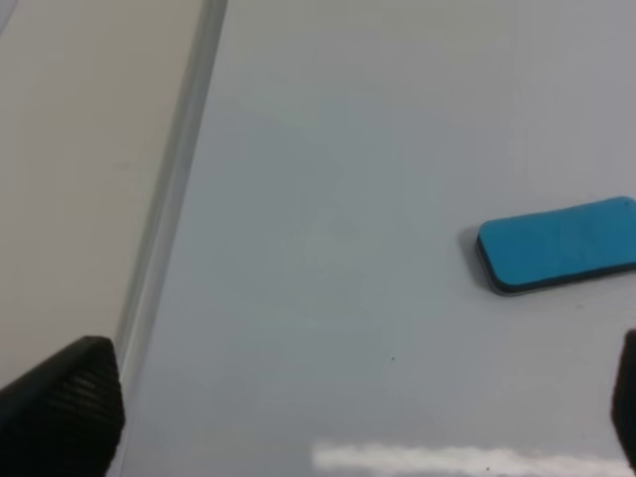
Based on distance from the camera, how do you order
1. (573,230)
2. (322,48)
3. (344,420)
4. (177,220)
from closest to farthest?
(344,420), (573,230), (177,220), (322,48)

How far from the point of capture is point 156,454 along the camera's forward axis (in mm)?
342

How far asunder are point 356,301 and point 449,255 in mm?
72

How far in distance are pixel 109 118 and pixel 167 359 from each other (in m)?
0.214

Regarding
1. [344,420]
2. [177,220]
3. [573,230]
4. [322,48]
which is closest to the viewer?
[344,420]

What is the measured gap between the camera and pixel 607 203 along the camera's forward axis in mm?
414

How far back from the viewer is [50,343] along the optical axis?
385mm

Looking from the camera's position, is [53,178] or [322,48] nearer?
[53,178]

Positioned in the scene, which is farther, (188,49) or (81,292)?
(188,49)

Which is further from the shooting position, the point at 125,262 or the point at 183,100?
the point at 183,100

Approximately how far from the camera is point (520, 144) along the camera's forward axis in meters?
0.448

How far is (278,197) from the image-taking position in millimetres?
446

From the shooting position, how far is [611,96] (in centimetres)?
46.5

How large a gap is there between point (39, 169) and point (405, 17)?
324mm

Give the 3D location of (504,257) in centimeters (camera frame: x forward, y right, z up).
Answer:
(39.6, 12.2, -1.5)

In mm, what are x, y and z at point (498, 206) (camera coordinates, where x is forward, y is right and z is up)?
(426, 127, 20)

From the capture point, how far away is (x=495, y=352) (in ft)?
1.235

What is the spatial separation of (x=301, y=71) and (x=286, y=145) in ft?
0.249

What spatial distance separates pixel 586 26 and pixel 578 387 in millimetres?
309

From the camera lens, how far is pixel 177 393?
366mm

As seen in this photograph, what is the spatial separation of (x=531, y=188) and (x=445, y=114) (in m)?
0.087

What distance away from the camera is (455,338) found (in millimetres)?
383

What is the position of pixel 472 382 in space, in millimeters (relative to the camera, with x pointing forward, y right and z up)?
(366, 94, -89)
